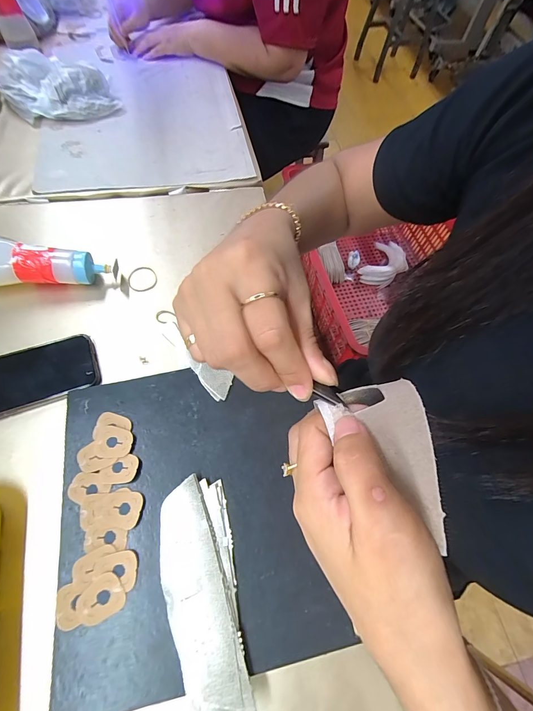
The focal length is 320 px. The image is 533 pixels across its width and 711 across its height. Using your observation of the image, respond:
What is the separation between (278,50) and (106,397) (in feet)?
2.577

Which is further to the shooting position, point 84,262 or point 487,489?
point 84,262

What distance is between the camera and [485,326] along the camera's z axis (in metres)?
0.192

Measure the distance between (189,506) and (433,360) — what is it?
0.262 metres

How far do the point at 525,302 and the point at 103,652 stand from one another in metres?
0.417

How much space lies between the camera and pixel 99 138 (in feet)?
1.978

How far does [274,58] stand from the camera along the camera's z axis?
68.9 cm

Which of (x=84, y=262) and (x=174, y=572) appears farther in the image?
(x=84, y=262)

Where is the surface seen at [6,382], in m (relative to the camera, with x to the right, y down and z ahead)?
(-0.318, 0.033, 0.380)

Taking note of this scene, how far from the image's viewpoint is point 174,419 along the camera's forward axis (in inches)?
14.53

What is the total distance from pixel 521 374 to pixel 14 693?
470 mm

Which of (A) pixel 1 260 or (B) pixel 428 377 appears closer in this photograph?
(B) pixel 428 377

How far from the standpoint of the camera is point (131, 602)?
0.290m

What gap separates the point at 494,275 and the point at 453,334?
4.0cm

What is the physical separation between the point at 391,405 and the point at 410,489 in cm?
4.6

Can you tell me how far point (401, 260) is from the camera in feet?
3.111

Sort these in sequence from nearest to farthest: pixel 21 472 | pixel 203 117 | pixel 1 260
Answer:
pixel 21 472 < pixel 1 260 < pixel 203 117

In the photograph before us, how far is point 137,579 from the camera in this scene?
11.69 inches

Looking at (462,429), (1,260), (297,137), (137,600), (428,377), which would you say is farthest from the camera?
(297,137)

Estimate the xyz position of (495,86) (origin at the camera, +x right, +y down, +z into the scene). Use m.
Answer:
(0.140, -0.165, 0.198)

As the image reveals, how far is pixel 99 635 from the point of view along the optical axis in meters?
0.277

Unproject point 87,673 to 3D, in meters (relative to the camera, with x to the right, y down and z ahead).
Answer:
(-0.154, 0.273, 0.266)
